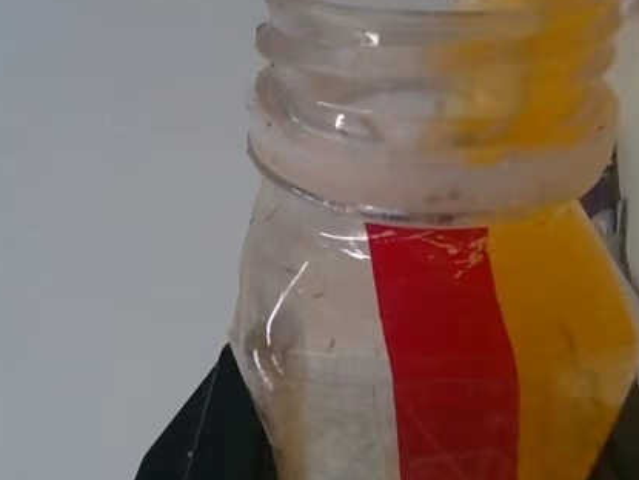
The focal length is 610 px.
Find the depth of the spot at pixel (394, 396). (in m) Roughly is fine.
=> approximately 0.06 metres
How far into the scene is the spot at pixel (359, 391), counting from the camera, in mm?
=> approximately 60 millimetres
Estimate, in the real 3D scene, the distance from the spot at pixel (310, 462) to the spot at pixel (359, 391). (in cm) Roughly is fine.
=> approximately 1 centimetre
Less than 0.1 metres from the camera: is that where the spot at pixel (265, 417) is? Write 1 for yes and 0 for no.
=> 1
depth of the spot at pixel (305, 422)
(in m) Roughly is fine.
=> approximately 0.06 metres
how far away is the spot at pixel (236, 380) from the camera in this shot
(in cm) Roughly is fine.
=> approximately 7 centimetres
